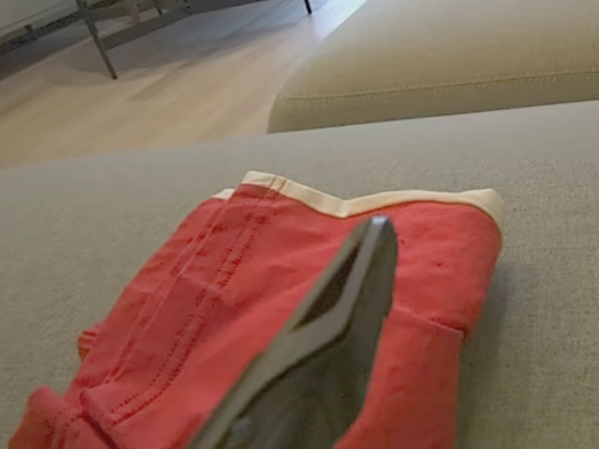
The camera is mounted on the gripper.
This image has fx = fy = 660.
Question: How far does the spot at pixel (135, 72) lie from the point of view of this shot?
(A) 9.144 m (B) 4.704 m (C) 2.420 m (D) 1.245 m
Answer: C

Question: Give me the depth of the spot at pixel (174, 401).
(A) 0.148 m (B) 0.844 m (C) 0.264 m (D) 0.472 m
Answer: C

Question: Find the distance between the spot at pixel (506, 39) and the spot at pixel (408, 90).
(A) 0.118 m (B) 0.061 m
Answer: A

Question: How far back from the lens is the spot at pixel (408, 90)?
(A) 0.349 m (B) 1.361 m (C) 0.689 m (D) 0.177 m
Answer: C

